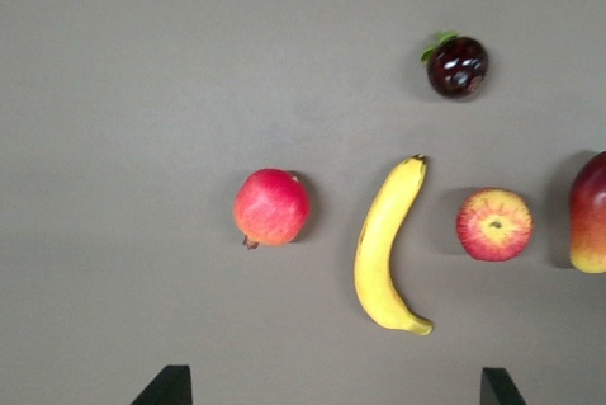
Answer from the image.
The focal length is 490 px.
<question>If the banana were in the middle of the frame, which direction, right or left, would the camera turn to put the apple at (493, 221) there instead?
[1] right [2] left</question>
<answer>1</answer>
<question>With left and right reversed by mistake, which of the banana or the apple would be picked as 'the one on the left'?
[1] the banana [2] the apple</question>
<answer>2</answer>
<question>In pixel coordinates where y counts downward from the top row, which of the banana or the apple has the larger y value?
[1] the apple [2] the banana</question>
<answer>2</answer>
